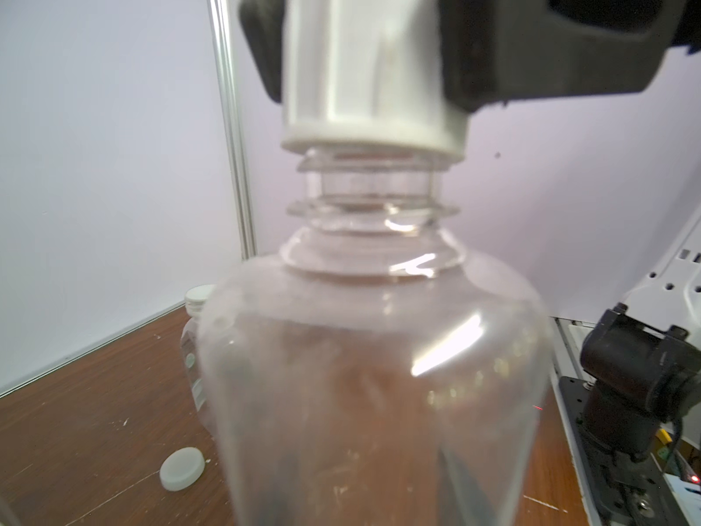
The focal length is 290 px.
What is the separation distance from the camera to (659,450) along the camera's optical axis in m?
0.301

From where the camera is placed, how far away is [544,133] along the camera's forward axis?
487 millimetres

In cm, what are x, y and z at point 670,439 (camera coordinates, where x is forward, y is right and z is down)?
(29.6, 35.0, 17.9)

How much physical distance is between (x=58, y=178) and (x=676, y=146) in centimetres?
91.6

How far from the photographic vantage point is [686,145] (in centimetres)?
43.0

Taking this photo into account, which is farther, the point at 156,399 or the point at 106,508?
the point at 156,399

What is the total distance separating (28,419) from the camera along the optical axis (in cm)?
36.5

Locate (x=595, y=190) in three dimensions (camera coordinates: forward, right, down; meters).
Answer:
(0.485, 0.407, -0.111)

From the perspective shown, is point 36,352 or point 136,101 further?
point 136,101

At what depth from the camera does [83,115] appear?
47.6 cm

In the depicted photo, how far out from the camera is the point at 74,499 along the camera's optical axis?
275 mm

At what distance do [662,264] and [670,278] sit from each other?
14 mm

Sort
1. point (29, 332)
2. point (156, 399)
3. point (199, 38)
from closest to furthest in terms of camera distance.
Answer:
point (156, 399) → point (29, 332) → point (199, 38)

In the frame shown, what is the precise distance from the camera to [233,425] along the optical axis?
67mm

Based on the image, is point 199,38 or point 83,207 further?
point 199,38

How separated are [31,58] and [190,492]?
1.819 feet

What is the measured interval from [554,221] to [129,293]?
31.17 inches

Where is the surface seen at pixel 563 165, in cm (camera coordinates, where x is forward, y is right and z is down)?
(49.1, 35.4, -15.0)

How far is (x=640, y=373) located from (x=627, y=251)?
0.334 metres

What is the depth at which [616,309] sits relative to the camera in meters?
0.293

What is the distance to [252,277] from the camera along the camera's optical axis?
0.243 feet

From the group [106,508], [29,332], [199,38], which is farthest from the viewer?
[199,38]

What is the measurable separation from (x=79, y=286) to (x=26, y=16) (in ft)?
1.129
